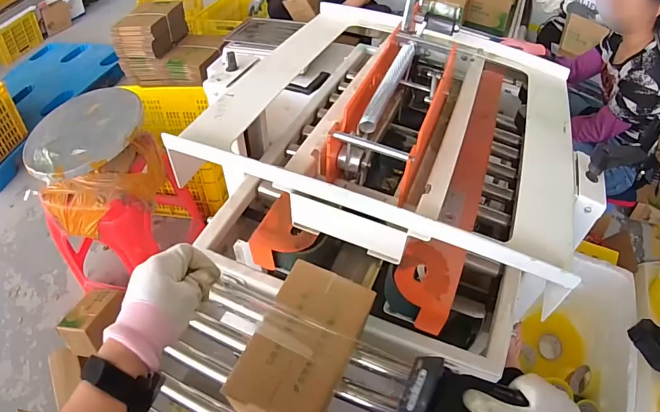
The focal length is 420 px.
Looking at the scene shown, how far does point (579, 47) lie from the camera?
1561 mm

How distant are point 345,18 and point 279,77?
0.923 feet

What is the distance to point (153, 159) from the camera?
1279mm

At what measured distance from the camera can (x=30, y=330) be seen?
1.098 meters

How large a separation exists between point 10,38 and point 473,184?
12.798 feet

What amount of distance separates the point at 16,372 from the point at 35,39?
3228mm

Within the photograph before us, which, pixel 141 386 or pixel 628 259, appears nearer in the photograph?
pixel 141 386

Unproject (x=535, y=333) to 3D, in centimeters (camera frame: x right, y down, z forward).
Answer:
(62.3, 37.3, 109.7)

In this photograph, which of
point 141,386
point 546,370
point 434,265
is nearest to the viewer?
point 141,386

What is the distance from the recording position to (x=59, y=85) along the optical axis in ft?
6.438

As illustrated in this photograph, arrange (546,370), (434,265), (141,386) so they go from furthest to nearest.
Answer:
1. (546,370)
2. (434,265)
3. (141,386)

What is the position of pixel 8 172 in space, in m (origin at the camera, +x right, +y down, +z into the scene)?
(-1.520, -0.188, 1.531)

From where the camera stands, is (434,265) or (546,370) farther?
(546,370)

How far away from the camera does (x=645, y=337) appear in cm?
77.0

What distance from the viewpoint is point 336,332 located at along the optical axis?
423 mm

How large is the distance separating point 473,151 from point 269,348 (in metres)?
0.522

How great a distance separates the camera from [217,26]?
2.002 metres

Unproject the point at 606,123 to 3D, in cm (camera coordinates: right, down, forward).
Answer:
(87.6, -27.6, 108.4)

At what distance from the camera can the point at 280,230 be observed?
0.597 m

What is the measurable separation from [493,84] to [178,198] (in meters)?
0.990

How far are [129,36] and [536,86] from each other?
62.70 inches

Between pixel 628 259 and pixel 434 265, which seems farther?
pixel 628 259

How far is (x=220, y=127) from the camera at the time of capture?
551 millimetres
